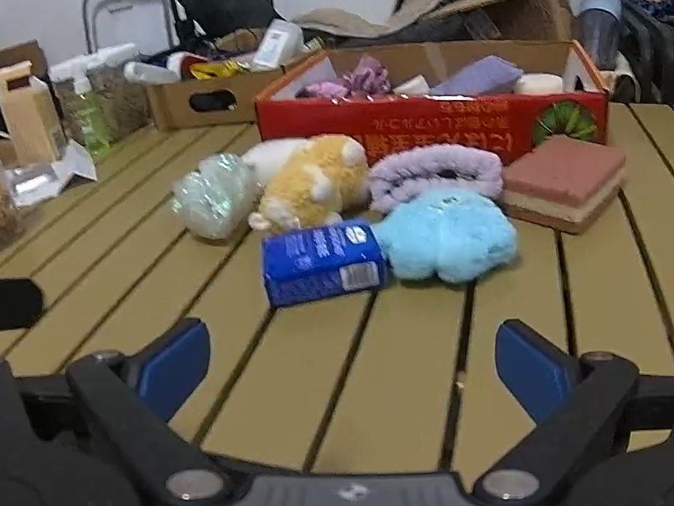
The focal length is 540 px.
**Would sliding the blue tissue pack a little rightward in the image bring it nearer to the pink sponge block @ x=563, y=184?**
Yes

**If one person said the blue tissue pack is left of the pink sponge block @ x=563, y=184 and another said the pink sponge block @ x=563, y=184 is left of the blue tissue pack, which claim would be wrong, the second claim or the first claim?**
The second claim

